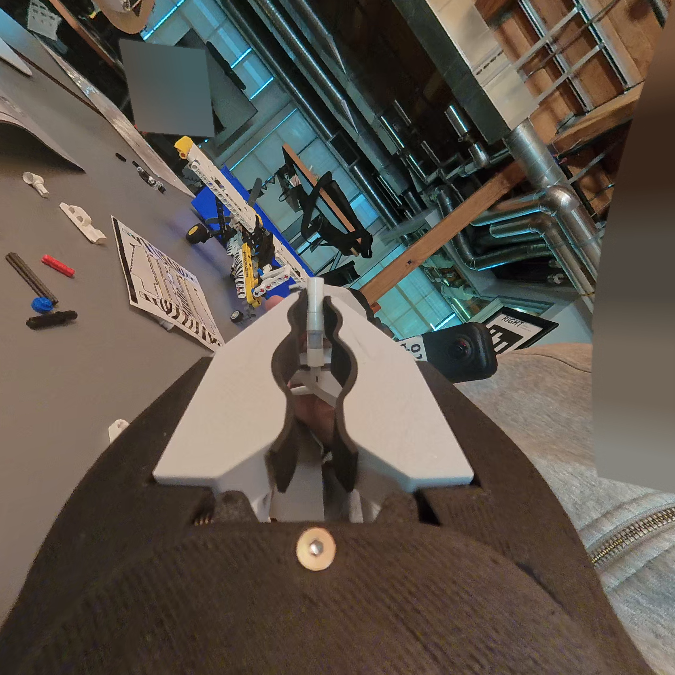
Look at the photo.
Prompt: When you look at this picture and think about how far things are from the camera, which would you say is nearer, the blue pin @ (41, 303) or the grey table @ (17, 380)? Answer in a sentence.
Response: The grey table is closer.

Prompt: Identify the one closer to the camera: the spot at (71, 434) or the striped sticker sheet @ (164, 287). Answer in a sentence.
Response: The closer one is the spot at (71, 434).

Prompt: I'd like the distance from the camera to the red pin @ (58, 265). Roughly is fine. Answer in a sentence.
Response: It's 17 cm away.

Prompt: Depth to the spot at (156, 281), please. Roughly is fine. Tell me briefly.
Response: Looks like 26 cm.

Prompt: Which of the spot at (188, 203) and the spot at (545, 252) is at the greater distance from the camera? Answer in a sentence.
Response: The spot at (545, 252) is further.

